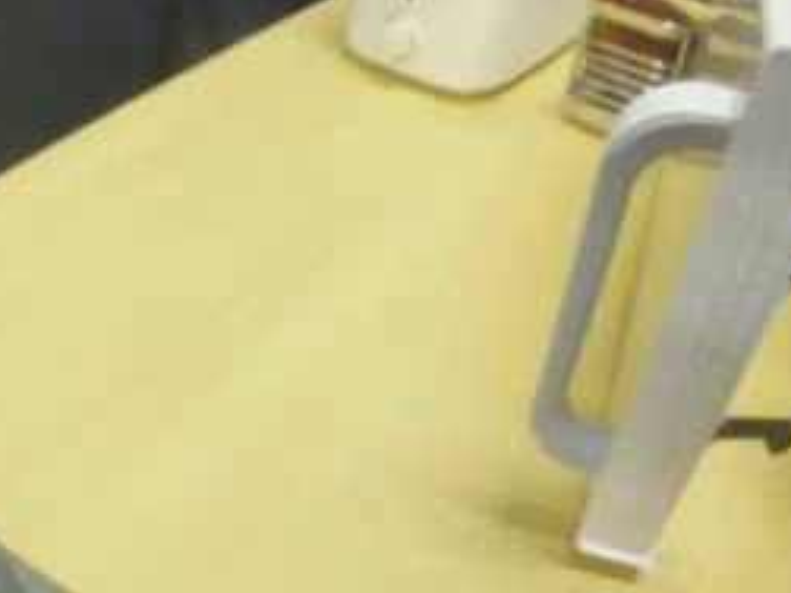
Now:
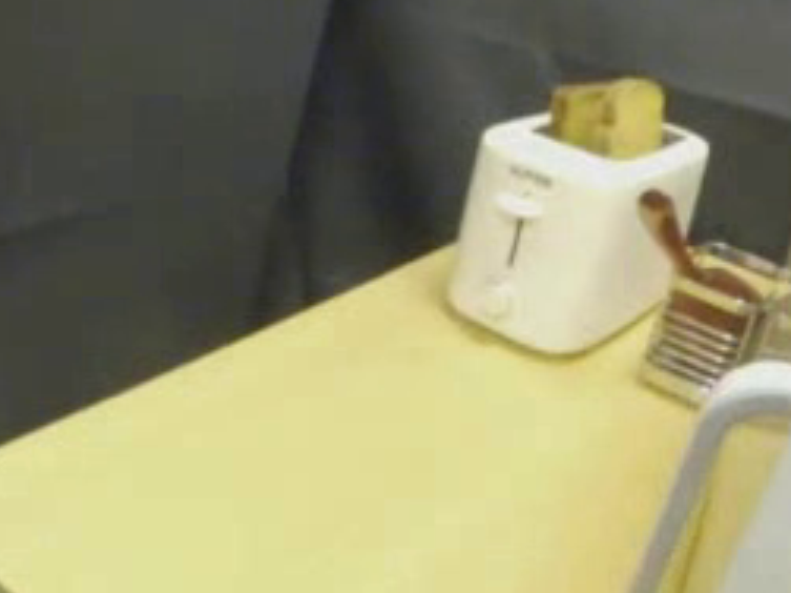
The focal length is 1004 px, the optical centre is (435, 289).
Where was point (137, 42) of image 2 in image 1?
out of view
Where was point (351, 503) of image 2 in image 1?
[241, 288]
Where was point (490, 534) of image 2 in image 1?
[400, 311]
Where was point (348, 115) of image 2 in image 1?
out of view
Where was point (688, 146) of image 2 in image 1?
out of view
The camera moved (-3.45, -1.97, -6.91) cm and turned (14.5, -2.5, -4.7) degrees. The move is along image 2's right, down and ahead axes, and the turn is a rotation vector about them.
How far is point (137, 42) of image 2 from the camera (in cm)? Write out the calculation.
In image 1: out of view, so can't triangulate
Depth ≈ 92.3 cm
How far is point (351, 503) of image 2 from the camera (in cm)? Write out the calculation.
In image 1: (241, 288)
Lens distortion: too large to triangulate
Depth ≈ 57.3 cm
